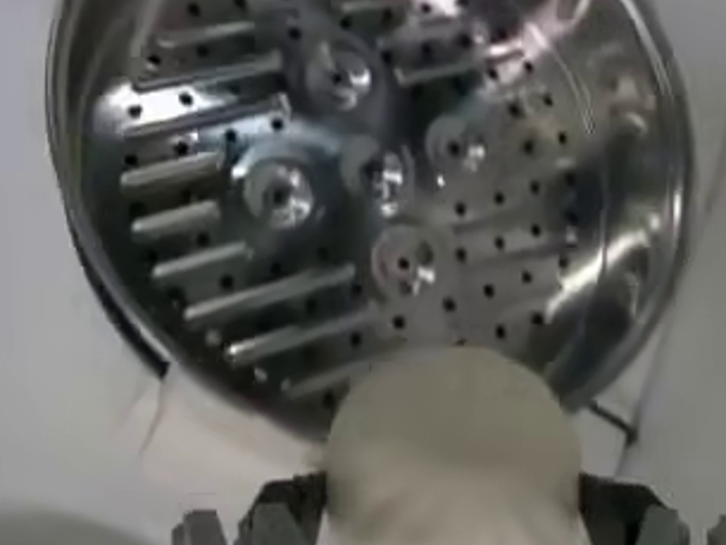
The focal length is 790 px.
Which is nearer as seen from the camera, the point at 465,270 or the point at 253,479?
the point at 253,479

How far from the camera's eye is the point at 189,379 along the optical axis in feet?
0.974

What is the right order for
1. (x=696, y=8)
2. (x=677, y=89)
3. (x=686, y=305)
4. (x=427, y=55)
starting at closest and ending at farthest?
(x=677, y=89)
(x=427, y=55)
(x=686, y=305)
(x=696, y=8)

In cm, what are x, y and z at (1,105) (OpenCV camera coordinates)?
(-22.8, -10.4, 52.0)

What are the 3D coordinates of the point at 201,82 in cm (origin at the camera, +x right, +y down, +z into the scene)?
(-7.9, -9.3, 40.0)

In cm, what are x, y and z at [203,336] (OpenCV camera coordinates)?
(-7.4, 3.0, 37.4)

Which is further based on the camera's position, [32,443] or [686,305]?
[686,305]

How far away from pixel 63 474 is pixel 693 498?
438mm

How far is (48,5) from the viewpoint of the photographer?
545 mm

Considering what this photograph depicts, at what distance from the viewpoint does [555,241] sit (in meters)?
0.431

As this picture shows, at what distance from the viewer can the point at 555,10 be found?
0.443m

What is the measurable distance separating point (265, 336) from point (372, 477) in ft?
0.543

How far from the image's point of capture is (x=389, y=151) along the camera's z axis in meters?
0.420

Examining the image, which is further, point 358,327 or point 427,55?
point 427,55

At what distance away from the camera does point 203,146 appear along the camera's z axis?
1.289 feet

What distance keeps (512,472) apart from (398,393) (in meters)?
0.041

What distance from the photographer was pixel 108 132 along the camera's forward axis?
380mm

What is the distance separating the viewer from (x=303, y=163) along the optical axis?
405mm

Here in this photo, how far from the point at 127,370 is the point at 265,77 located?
204 millimetres

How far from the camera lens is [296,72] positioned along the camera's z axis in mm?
415

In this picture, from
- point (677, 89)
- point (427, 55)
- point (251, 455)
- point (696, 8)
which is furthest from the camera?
point (696, 8)

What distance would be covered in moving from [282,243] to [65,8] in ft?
0.456

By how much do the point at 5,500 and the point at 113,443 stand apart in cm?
6.5
